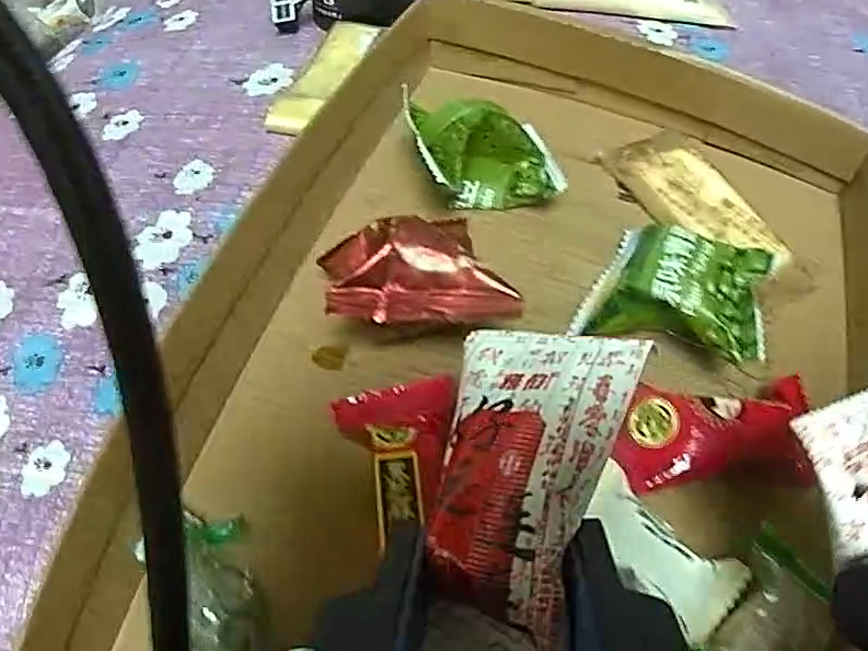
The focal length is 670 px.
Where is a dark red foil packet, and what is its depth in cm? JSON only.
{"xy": [403, 267], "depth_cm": 17.2}
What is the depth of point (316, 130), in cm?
20.4
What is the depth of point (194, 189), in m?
0.24
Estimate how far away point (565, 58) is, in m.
0.25
